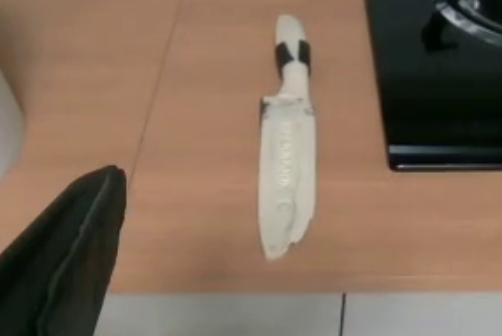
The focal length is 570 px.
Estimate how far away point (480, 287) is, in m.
0.356
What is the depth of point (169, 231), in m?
0.377
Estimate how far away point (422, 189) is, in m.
0.395
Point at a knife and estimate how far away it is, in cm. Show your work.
Position in the image: (288, 150)
Edge pixels: (262, 138), (315, 138)
Size in the image = 315 - 262 = 53 px
Real size ≈ 3.7 cm
Depth = focal length * real size / size in the image = 570 * 3.7 / 53 = 39.8 cm
